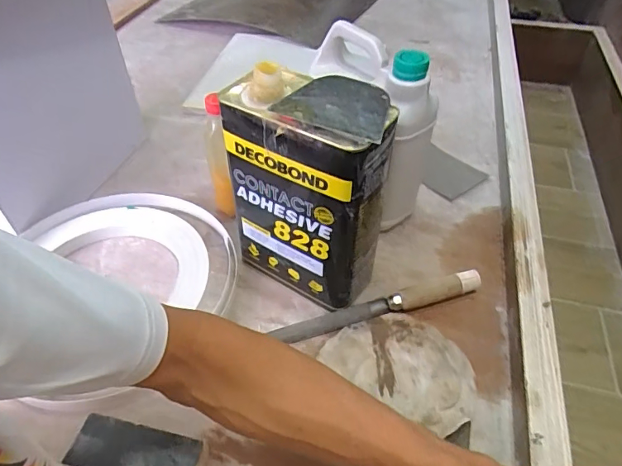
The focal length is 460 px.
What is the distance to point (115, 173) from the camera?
762mm

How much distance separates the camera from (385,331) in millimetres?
541

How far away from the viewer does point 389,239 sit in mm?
661

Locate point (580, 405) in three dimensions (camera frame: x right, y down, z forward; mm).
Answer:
(515, 330, 889)

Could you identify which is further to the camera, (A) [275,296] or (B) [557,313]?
(B) [557,313]

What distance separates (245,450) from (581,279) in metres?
0.936

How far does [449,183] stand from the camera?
74.8 cm

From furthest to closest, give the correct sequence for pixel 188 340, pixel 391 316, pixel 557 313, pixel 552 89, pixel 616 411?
pixel 552 89, pixel 557 313, pixel 616 411, pixel 391 316, pixel 188 340

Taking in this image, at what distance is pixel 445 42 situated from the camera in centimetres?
118.1

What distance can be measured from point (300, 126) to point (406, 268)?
0.282 m

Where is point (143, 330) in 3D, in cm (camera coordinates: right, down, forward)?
(-10.5, 6.1, 28.9)

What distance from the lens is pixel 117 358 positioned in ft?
0.903

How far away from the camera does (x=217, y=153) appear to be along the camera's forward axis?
63.2 cm

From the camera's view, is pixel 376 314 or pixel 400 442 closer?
pixel 400 442

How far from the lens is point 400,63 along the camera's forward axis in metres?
0.532

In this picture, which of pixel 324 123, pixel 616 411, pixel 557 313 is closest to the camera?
pixel 324 123

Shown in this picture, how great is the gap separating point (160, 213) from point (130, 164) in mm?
158

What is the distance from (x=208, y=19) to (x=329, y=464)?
3.658ft

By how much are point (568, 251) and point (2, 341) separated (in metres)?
1.195

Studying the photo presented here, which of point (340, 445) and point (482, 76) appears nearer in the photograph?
point (340, 445)

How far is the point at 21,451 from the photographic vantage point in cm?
26.1

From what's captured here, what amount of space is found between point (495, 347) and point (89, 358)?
17.46 inches

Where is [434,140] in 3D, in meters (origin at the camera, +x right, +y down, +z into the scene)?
(0.234, -0.175, 0.877)
